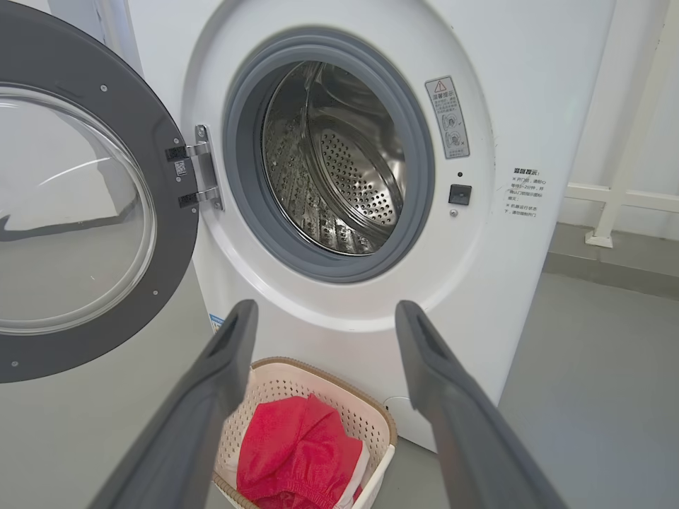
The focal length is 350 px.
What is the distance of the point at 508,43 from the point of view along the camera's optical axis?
278 millimetres

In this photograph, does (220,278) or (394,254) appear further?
(220,278)

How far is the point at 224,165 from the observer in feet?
1.679

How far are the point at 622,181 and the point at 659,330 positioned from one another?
13.95 inches

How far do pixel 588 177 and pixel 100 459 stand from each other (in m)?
1.252

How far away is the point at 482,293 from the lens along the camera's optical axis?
382 mm

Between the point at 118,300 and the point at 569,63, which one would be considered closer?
the point at 569,63

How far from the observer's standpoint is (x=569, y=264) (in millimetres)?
927

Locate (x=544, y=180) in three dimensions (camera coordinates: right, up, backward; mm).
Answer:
(176, 64, -308)

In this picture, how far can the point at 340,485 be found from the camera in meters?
0.414

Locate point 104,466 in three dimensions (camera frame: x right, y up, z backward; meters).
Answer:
(-0.387, -0.351, -0.532)

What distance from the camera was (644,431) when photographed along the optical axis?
0.574 meters

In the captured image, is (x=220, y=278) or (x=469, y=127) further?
(x=220, y=278)

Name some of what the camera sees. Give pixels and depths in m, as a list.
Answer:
- white railing [627, 198]: 0.885 m
- red clothes [287, 452]: 0.434 m
- cream basket [375, 420]: 0.488 m
- white washing machine [520, 107]: 0.293 m

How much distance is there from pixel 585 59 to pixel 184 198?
0.486 metres

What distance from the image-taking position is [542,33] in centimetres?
26.4

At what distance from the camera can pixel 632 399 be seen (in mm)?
625

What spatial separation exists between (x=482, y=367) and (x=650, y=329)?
0.613m
